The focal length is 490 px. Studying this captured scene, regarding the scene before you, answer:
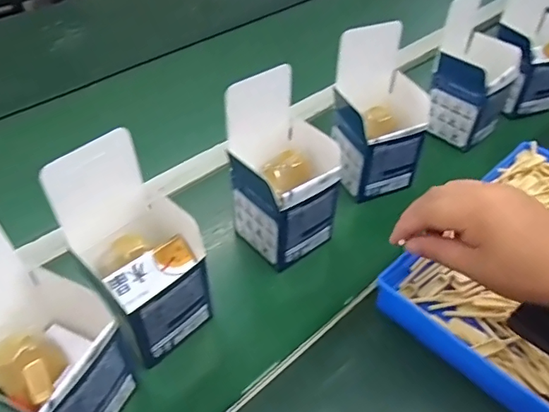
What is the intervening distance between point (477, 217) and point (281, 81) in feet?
0.76

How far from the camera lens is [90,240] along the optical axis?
0.41m

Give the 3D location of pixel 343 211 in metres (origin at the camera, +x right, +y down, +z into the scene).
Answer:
(0.086, 0.007, 0.609)

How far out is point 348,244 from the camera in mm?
610

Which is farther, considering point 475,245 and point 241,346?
point 241,346

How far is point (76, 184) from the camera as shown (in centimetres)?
38.6

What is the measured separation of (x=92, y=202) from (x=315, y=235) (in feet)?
0.78

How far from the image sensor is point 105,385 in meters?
0.38

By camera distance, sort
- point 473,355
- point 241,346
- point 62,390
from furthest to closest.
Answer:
point 241,346, point 473,355, point 62,390

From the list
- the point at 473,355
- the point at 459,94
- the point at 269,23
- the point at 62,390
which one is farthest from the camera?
the point at 269,23

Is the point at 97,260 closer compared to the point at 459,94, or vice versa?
the point at 97,260

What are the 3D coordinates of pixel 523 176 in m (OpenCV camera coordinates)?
(0.292, -0.035, 0.571)

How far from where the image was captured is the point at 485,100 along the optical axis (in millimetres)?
617

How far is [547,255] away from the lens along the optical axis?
343 millimetres

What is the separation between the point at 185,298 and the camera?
1.406 feet

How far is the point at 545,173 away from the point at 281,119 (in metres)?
0.32

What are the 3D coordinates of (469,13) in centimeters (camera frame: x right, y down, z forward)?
(25.6, -25.3, 64.0)

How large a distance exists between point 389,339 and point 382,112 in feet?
0.89

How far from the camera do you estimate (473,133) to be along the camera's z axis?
0.65 meters

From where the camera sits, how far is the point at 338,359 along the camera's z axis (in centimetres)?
43.0

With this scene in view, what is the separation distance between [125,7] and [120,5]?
0.01 m

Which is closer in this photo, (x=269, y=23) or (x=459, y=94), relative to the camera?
(x=459, y=94)

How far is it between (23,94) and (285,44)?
0.59 metres
